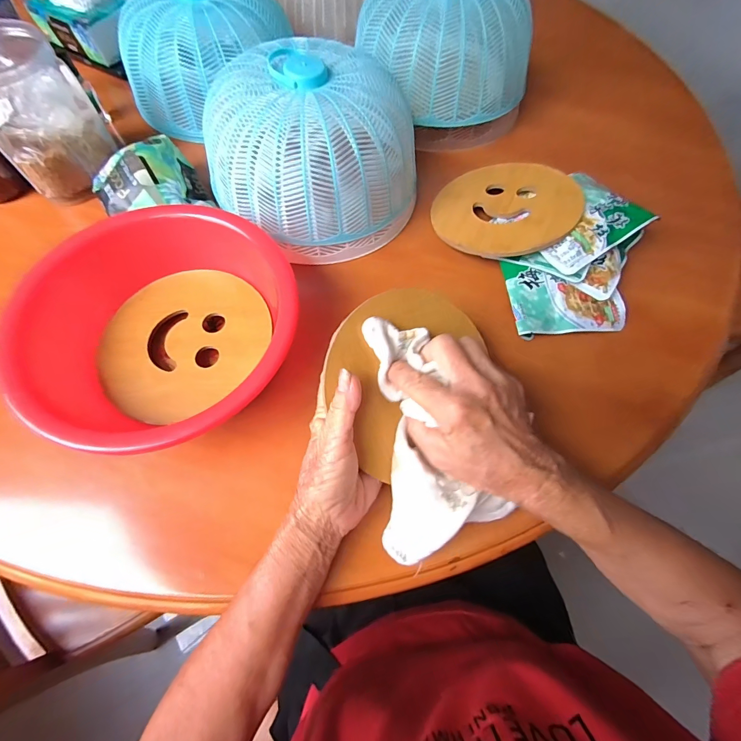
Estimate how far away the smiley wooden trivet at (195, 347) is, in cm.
35.6
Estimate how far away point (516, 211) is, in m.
0.421
